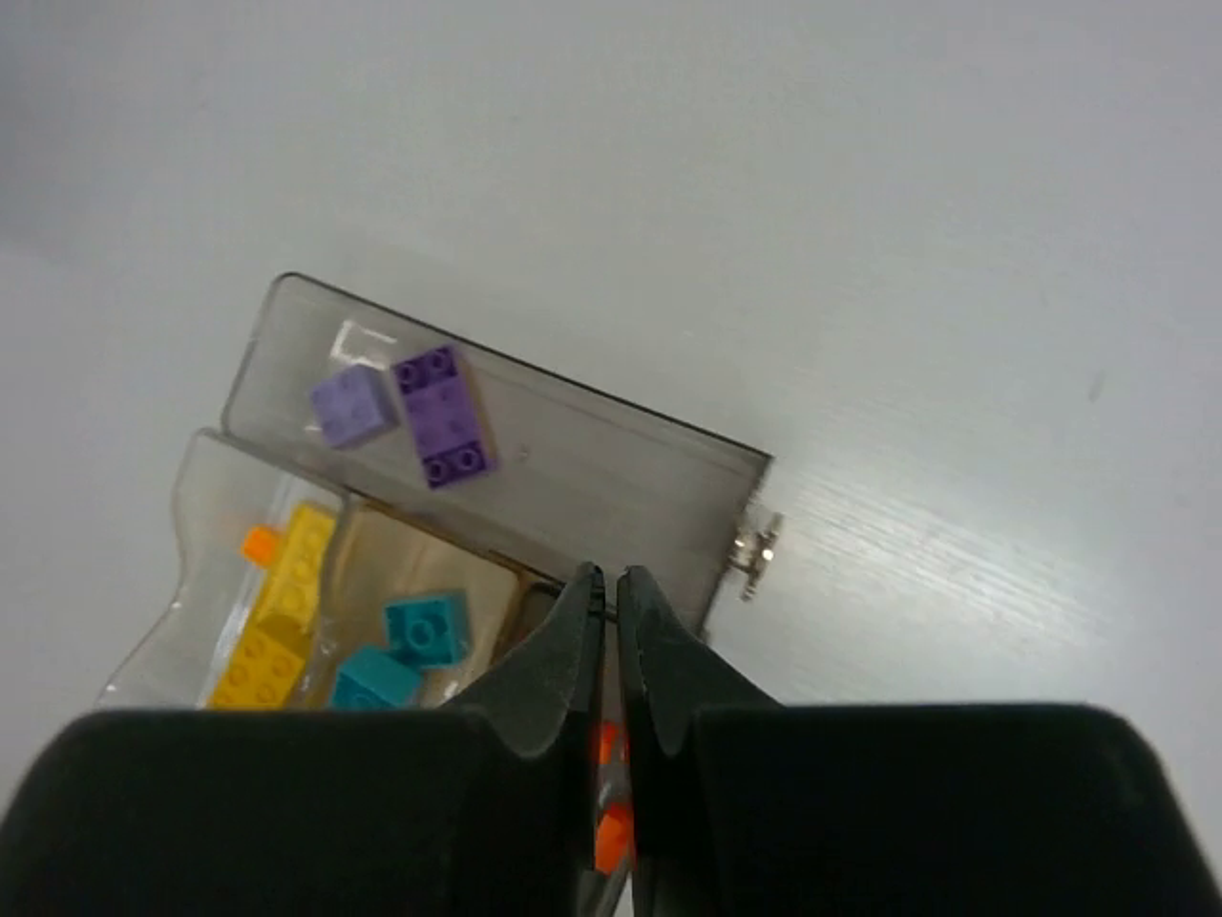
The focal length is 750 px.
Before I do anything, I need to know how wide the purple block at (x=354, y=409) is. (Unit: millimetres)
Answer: 33
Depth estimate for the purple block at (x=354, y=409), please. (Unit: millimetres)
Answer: 355
